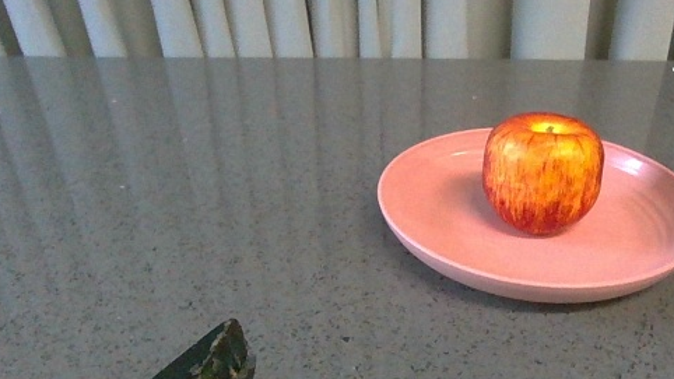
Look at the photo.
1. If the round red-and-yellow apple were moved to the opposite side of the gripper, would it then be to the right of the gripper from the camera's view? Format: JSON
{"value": "no"}
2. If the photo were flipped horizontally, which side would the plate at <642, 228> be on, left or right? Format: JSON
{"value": "left"}
